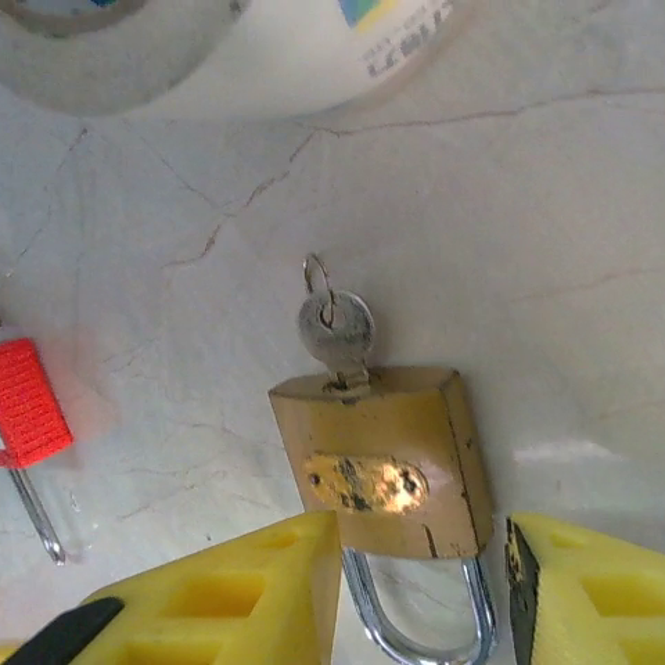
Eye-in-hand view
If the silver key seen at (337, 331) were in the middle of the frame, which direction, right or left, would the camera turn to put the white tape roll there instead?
left
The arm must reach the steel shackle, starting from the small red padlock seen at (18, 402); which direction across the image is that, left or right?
right
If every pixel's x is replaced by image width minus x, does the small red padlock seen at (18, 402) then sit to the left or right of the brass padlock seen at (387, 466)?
right
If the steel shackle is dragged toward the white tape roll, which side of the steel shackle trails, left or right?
right
